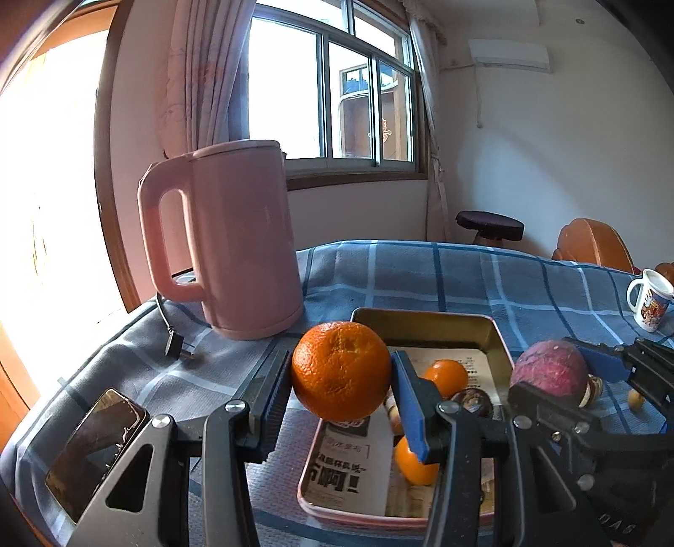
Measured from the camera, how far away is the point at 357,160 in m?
1.56

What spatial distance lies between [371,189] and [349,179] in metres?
0.25

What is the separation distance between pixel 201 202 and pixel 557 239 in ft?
9.04

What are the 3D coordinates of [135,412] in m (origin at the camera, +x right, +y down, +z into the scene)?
(-0.197, 0.119, 0.171)

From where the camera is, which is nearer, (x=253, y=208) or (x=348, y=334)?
(x=348, y=334)

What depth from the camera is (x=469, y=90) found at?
173.9 cm

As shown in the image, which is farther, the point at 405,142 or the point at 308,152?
the point at 405,142

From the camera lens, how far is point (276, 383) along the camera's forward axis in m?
0.09

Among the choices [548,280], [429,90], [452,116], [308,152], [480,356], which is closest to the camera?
[480,356]

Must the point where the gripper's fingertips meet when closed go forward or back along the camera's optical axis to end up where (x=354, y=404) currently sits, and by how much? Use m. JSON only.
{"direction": "back", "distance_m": 0.035}

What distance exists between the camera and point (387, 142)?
1850 millimetres

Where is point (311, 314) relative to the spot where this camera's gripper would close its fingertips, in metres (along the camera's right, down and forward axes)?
(-0.038, -0.001, 0.220)

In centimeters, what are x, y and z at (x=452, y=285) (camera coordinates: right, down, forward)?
(17.0, -0.7, 36.3)

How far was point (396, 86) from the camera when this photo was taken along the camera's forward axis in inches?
67.14

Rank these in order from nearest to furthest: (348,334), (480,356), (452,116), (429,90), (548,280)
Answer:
(348,334) → (480,356) → (548,280) → (429,90) → (452,116)

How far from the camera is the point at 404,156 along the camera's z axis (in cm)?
208.4

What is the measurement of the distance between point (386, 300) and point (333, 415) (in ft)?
0.91

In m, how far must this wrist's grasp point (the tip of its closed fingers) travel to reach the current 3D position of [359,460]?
0.10

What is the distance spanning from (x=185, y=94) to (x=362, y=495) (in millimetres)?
1050

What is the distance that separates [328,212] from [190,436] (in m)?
1.43

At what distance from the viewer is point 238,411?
0.07 meters

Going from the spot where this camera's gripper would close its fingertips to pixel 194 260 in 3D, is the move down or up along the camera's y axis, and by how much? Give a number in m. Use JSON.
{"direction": "up", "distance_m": 0.069}

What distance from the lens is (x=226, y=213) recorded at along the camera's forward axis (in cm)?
24.4

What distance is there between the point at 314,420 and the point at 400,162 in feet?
7.14

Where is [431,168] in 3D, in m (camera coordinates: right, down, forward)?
(0.873, -1.161, 2.162)

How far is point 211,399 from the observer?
0.21 meters
